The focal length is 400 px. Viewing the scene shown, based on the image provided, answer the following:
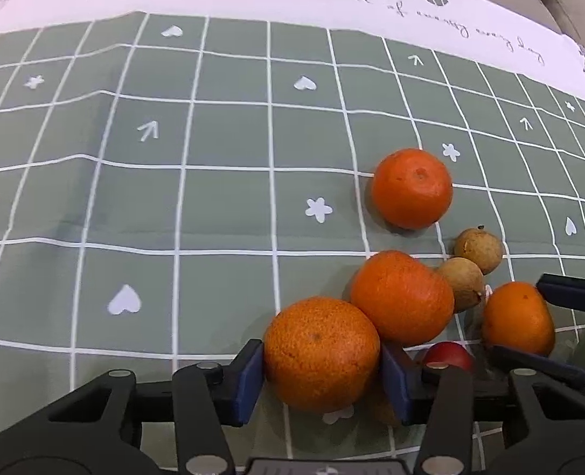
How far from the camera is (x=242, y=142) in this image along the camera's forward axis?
0.712 feet

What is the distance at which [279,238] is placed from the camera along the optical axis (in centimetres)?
19.4

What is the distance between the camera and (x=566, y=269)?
8.69 inches

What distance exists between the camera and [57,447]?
0.056 metres

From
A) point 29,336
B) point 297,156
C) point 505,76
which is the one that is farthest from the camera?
point 505,76

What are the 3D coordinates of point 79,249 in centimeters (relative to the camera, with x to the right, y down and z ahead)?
(-10.2, 0.5, 17.2)

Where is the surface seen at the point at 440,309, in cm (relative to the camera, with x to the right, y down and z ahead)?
(6.1, 3.0, 15.6)

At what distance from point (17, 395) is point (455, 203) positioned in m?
0.253

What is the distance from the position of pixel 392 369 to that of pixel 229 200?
0.118 m

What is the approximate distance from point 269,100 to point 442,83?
0.464 feet

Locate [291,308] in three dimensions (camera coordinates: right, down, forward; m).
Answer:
(-0.001, 0.026, 0.149)

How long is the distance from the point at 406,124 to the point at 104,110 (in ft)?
0.619

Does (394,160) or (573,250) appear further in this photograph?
(573,250)

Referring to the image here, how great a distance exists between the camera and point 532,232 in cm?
22.8

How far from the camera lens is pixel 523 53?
0.345 m

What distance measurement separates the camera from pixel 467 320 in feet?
0.634

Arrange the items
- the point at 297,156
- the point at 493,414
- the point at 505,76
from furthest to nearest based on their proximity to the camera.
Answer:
the point at 505,76 → the point at 297,156 → the point at 493,414

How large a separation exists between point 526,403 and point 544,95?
357 mm

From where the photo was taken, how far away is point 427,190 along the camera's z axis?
0.188 metres

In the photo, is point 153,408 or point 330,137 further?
point 330,137

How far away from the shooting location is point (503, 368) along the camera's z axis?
0.151 metres

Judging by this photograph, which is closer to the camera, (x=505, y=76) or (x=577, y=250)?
(x=577, y=250)

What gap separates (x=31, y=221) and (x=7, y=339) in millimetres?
60
